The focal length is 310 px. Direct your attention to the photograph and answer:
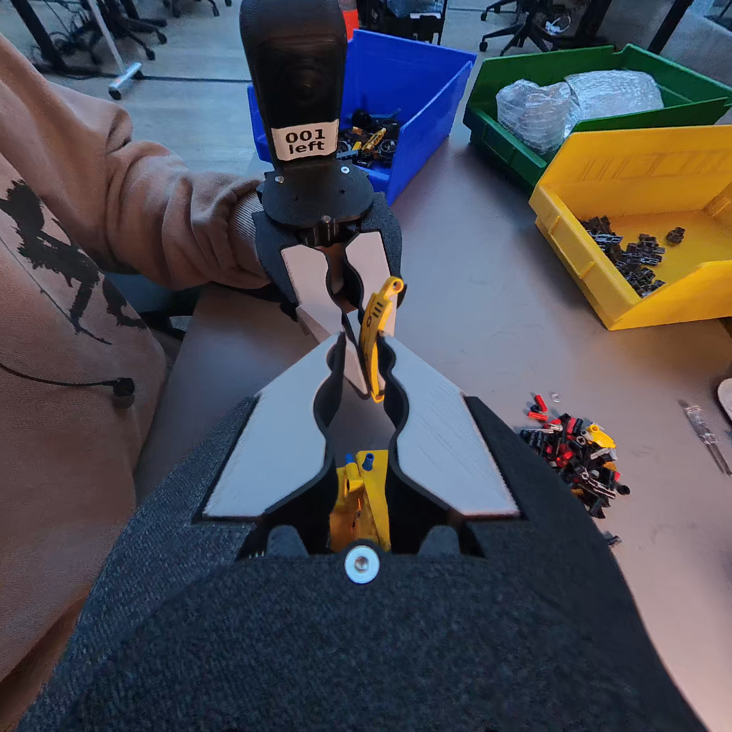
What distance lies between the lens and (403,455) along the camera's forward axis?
76 mm

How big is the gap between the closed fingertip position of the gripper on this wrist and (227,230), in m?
0.209

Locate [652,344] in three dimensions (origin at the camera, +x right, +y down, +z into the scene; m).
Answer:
(0.300, -0.023, 0.322)

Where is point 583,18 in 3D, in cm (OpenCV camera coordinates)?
(195.9, -312.9, 276.2)

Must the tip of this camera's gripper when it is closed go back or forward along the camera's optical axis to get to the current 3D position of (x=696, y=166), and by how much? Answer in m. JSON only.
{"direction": "forward", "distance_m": 0.236}

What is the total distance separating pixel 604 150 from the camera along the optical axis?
0.354 metres

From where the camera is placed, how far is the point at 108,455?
0.682ft

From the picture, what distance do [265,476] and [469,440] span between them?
5.1cm

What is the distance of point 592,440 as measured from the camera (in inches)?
10.24

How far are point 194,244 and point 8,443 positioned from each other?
0.204 metres

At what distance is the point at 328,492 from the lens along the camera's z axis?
0.072 metres

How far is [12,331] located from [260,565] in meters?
0.224

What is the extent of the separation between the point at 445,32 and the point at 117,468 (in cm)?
447.1

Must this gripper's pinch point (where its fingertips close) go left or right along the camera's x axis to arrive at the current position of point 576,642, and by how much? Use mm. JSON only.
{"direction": "right", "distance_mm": 30}

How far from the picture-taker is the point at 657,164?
378 mm

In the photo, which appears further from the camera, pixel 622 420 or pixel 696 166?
pixel 696 166

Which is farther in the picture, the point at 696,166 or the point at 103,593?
the point at 696,166

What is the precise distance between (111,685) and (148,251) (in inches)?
14.12

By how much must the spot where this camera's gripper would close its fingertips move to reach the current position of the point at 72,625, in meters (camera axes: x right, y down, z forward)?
(-0.167, 0.162, 0.022)

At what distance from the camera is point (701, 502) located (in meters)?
0.243

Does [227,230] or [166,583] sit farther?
[227,230]

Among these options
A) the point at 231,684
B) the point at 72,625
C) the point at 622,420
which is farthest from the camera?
the point at 622,420

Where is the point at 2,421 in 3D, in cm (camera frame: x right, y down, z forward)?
(-19.2, 2.9, 16.2)

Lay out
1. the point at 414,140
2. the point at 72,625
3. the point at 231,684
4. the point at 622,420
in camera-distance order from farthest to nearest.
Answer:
the point at 414,140 → the point at 622,420 → the point at 72,625 → the point at 231,684

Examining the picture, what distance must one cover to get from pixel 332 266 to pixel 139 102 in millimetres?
2969

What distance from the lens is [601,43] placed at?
9.306 ft

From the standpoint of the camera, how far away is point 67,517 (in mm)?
178
